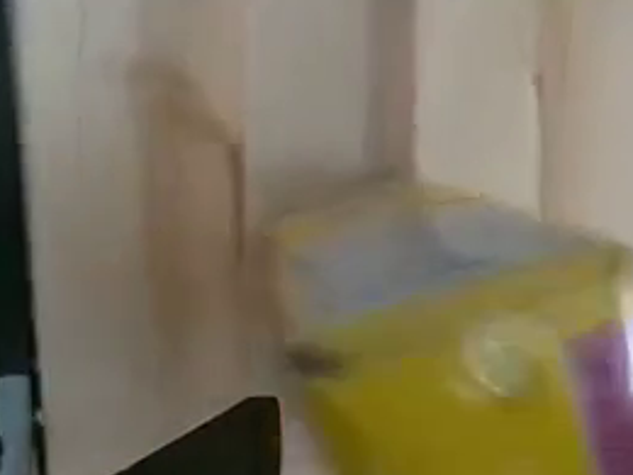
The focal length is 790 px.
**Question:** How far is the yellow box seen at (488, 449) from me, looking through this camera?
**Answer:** 0.09 m

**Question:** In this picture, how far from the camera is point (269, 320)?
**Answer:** 0.21 m

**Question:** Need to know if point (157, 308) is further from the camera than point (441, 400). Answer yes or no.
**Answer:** Yes

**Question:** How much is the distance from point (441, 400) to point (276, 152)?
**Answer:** 0.12 m

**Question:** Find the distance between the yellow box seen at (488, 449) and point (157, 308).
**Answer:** 0.12 m

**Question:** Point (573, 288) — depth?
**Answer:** 0.09 m

